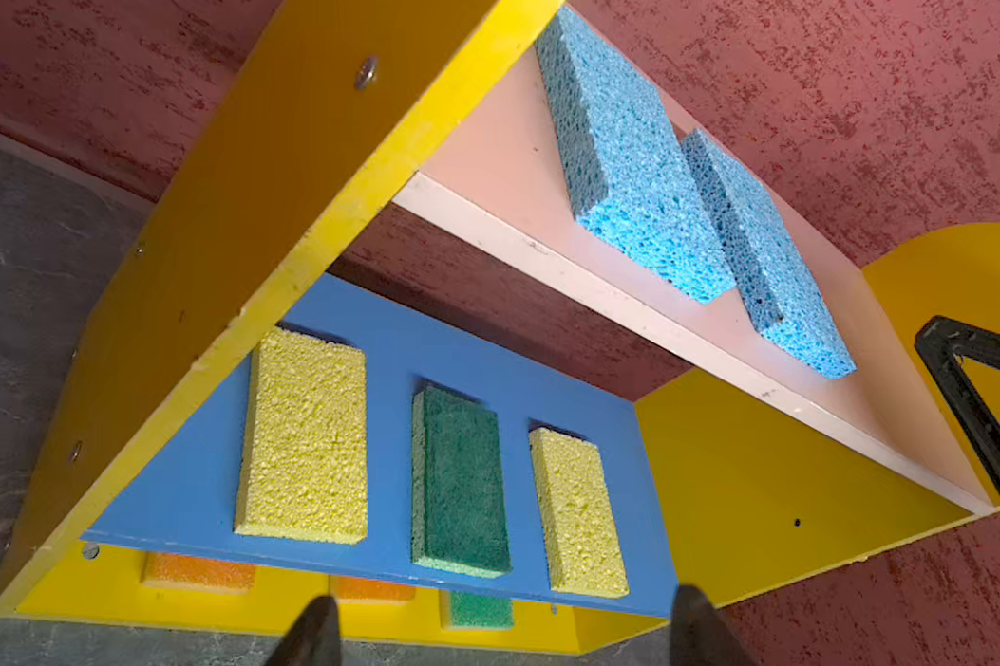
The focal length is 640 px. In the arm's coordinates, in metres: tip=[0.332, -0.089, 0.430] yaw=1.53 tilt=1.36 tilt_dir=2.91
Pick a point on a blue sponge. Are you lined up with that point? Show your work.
Blue sponge: pixel (788, 312)
Where the gripper would land, going straight down: below the image
Gap right in the image: about 0.168 m
Gap up in the image: about 0.158 m
Image right, in the arm's axes = (cos(yaw), sin(yaw)) = (cos(1.53), sin(1.53)) = (0.041, 0.999)
Image up, in the arm's axes = (-sin(yaw), cos(yaw)) = (-0.999, 0.041)
Move = gap right * image right + gap up * image up = 0.168 * (0.041, 0.999) + 0.158 * (-0.999, 0.041) = (-0.151, 0.174) m
Goal = tip + move = (0.332, -0.089) + (-0.151, 0.174) = (0.181, 0.085) m
Length of the move = sqrt((-0.151)^2 + 0.174^2) = 0.230 m
Lined up (within 0.02 m)? 0.230 >= 0.02, so no
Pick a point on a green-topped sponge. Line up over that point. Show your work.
Green-topped sponge: pixel (459, 497)
Where the gripper would land, going straight down: below the image
Gap right in the image: about 0.188 m
Gap up in the image: about 0.187 m
Image right, in the arm's axes = (cos(yaw), sin(yaw)) = (cos(1.53), sin(1.53)) = (0.041, 0.999)
Image up, in the arm's axes = (-sin(yaw), cos(yaw)) = (-0.999, 0.041)
Move = gap right * image right + gap up * image up = 0.188 * (0.041, 0.999) + 0.187 * (-0.999, 0.041) = (-0.179, 0.195) m
Goal = tip + move = (0.332, -0.089) + (-0.179, 0.195) = (0.153, 0.106) m
Length of the move = sqrt((-0.179)^2 + 0.195^2) = 0.265 m
Lined up already (within 0.02 m)? 0.265 >= 0.02, so no
